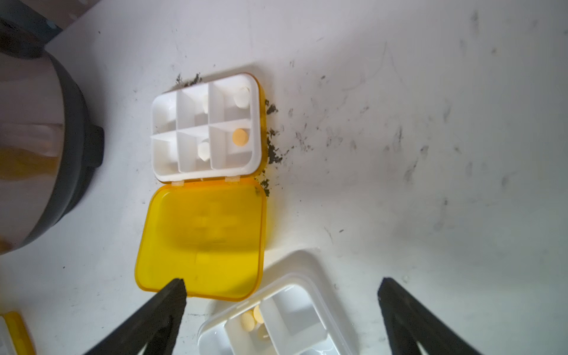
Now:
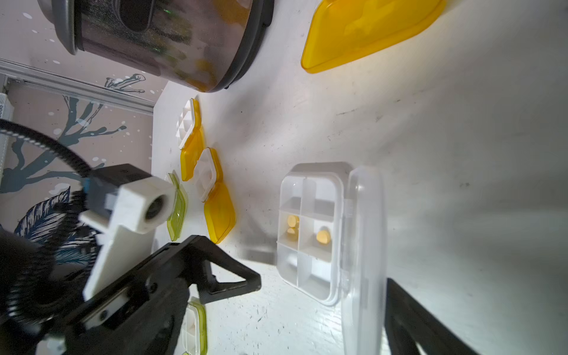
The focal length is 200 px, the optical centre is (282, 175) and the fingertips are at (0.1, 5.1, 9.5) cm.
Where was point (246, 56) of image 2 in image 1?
[64, 206]
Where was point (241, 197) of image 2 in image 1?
out of view
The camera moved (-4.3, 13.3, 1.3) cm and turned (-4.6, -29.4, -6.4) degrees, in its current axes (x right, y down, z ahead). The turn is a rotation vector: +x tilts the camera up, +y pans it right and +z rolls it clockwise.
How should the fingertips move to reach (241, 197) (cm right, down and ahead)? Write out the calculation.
In image 1: out of view, so can't triangulate
Estimated depth ~ 27.2 cm
Right of the camera ~ -5.6 cm
Down from the camera ~ 2.8 cm
From the fingertips = (right, down, depth) - fingertips = (-5.6, 2.8, 27.2) - (0.1, 5.1, 9.5) = (-5.7, -2.3, 17.7) cm
Between the fingers? no
